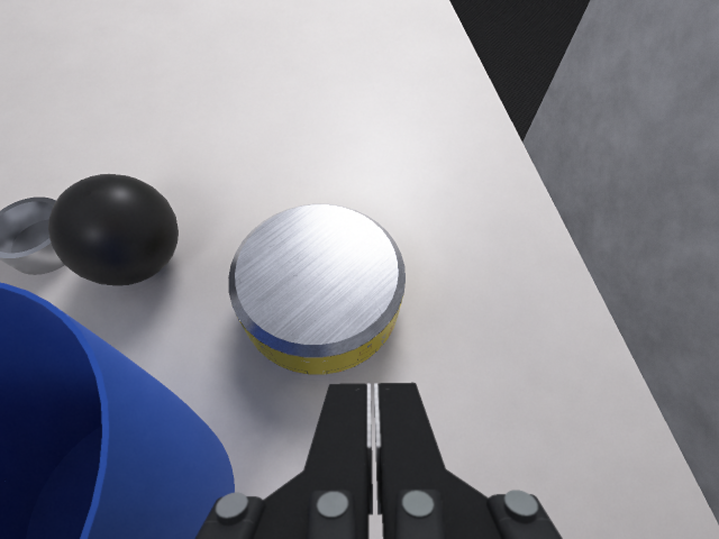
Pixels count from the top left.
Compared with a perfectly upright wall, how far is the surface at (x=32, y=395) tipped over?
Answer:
3 degrees
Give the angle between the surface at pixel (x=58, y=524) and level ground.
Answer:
0 degrees
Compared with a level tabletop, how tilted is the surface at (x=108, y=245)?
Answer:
53 degrees
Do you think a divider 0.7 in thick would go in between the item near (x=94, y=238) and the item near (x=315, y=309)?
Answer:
yep
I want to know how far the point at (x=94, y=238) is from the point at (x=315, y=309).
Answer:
4.1 in
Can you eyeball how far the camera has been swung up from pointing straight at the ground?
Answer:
31 degrees
